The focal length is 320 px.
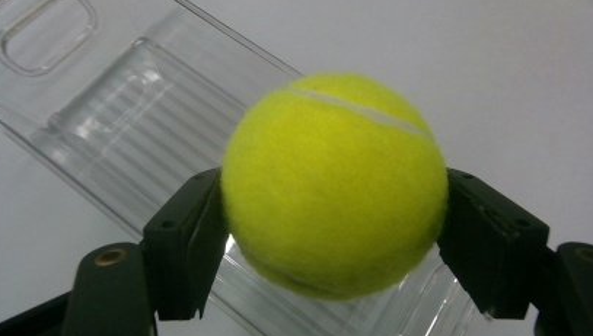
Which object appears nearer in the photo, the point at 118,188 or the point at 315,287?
the point at 315,287

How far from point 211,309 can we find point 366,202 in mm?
149

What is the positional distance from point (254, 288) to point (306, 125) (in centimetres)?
14.1

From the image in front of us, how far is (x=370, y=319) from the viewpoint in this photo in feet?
0.614

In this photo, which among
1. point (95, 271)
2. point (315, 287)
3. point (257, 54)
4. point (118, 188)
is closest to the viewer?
point (95, 271)

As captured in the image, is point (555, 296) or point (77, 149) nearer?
point (555, 296)

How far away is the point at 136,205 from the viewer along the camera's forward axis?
0.200m

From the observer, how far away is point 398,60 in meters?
0.238

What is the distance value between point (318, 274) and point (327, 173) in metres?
0.025

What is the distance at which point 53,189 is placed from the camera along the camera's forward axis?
201 millimetres

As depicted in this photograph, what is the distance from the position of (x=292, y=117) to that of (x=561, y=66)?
10.65 inches

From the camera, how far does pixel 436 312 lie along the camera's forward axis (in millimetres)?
190

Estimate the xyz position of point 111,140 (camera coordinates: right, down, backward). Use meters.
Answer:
(-0.123, -0.019, -0.211)

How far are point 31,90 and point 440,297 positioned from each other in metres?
0.304

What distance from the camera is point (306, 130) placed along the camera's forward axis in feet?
0.255

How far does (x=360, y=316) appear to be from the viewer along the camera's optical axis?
187 mm

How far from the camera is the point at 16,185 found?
0.201 metres

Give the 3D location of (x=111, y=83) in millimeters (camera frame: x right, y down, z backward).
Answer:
(-130, -59, -222)

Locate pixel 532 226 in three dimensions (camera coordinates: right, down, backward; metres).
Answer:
(0.050, 0.012, -0.067)

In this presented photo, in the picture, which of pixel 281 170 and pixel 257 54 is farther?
pixel 257 54

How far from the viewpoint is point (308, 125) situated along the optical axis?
0.078 m

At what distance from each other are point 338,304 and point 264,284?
46 mm

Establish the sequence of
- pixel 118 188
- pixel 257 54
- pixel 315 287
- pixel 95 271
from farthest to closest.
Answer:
pixel 257 54 → pixel 118 188 → pixel 315 287 → pixel 95 271
